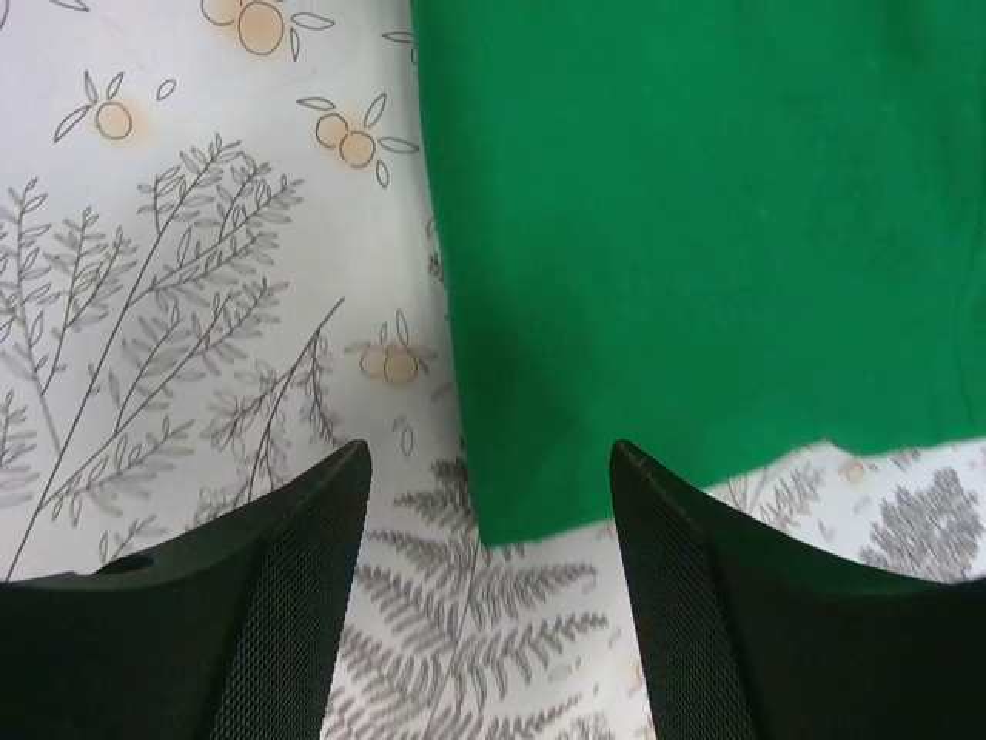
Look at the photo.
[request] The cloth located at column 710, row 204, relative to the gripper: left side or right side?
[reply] Right
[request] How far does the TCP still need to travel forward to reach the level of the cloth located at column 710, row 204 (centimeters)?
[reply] 8.0 cm
